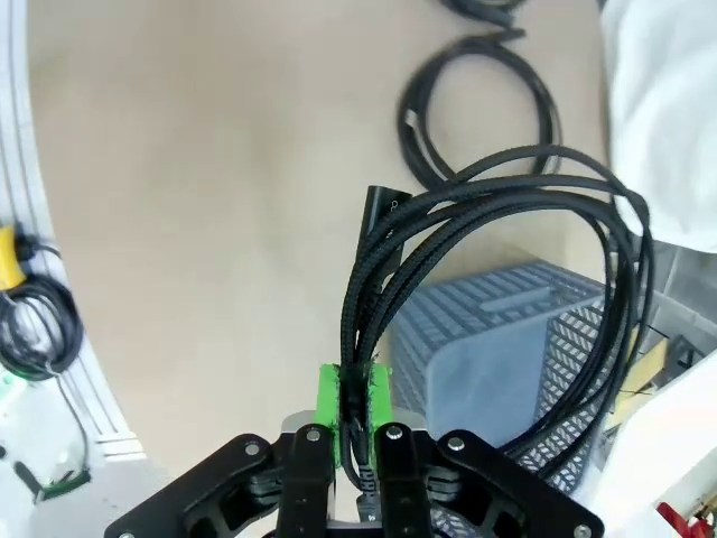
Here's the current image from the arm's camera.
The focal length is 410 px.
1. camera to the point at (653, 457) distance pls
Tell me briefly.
About 30.3 inches.
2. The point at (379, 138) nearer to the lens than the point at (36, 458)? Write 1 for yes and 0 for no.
1
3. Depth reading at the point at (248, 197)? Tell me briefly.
The depth is 12.9 inches.
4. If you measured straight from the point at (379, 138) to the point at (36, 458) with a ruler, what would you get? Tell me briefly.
~25.8 inches
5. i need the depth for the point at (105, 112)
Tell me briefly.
Roughly 10.7 inches.
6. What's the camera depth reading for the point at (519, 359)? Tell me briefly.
It's 18.2 inches away.
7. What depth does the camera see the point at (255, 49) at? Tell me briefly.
It's 11.3 inches away.
